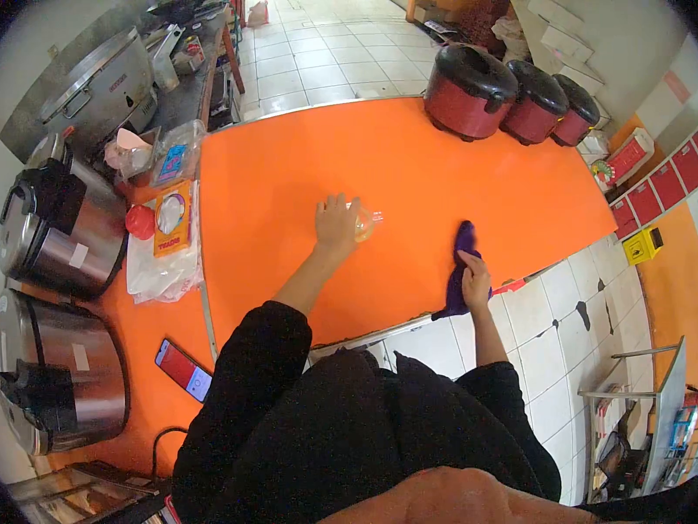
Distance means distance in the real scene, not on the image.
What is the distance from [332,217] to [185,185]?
0.441 meters

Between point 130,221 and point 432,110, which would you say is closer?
point 130,221

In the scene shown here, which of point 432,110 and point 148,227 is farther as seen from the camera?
point 432,110

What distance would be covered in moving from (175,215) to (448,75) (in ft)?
2.746

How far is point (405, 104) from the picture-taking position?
2.522 feet

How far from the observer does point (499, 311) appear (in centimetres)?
149.1

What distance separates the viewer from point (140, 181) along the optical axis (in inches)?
22.11

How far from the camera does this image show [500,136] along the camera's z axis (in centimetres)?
77.5

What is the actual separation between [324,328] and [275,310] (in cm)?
16.3

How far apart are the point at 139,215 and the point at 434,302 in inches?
31.12

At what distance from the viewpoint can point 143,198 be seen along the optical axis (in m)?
0.570

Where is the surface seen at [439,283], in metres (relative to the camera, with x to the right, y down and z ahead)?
(0.212, 0.049, 0.604)

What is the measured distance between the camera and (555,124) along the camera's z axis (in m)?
0.725

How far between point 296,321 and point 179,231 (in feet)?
1.319

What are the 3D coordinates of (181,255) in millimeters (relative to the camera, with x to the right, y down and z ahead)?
(-408, -15, 564)

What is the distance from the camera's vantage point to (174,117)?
28.58 inches

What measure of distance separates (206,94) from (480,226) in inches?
47.16

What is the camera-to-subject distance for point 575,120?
732 mm

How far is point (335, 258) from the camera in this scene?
1.536 feet

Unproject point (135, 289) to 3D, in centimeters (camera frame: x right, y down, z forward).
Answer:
(-53.8, 7.0, 51.5)
